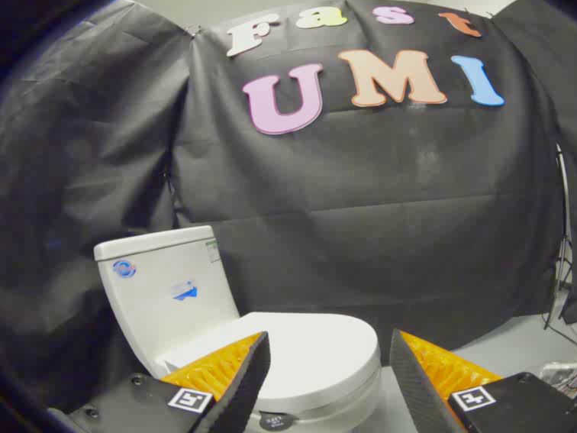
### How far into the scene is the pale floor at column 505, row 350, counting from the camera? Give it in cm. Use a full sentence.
The pale floor at column 505, row 350 sits 58.2 centimeters from the camera.

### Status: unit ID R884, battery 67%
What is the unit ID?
R884

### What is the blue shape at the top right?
It is a blue letter I.

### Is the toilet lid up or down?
Down

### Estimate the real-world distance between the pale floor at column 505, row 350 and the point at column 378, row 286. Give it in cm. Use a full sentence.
The 3D distance between the pale floor at column 505, row 350 and the point at column 378, row 286 comes to 68.7 centimeters.

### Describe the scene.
A white toilet stands on a pale floor in front of a black sheet hung as a backdrop. Colourful letters on the sheet spell "Fast UMI". Two gripper fingers with orange inner parts and square black-and-white markers reach in from the bottom.

